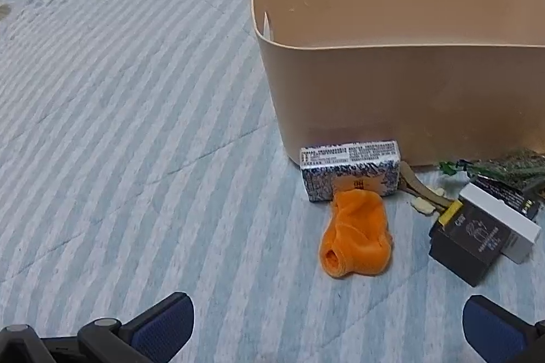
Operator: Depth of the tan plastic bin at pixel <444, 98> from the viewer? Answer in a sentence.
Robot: The tan plastic bin at pixel <444, 98> appears at a camera distance of 10.0 in.
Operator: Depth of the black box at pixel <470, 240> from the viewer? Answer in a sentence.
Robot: The black box at pixel <470, 240> appears at a camera distance of 9.6 in.
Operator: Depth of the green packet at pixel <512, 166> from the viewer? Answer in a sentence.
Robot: The green packet at pixel <512, 166> appears at a camera distance of 10.6 in.
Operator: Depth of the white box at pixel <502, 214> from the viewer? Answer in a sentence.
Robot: The white box at pixel <502, 214> appears at a camera distance of 9.9 in.
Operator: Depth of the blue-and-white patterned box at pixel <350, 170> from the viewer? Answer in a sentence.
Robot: The blue-and-white patterned box at pixel <350, 170> appears at a camera distance of 10.4 in.
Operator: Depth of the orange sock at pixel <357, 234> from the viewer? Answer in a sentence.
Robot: The orange sock at pixel <357, 234> appears at a camera distance of 10.2 in.
